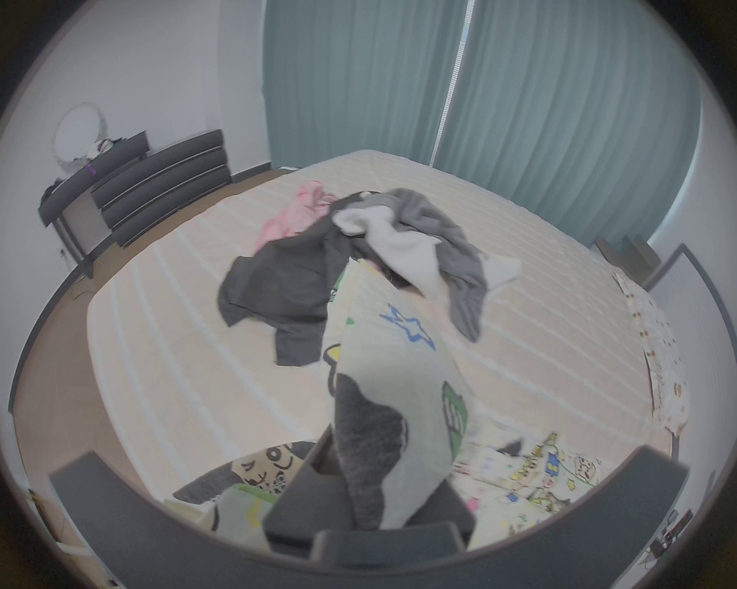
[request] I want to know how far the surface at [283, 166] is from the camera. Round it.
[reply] About 177 cm
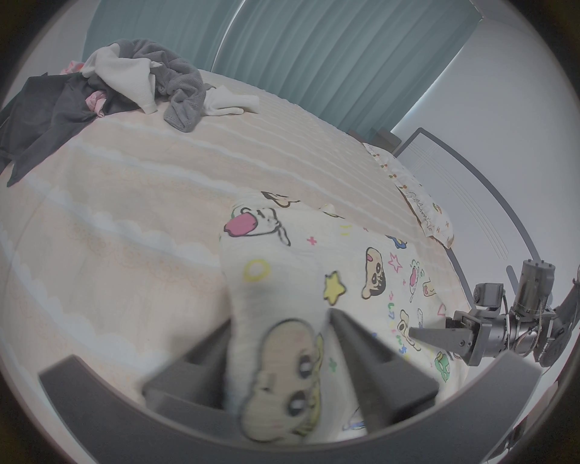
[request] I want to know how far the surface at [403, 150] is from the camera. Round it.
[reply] About 105 cm
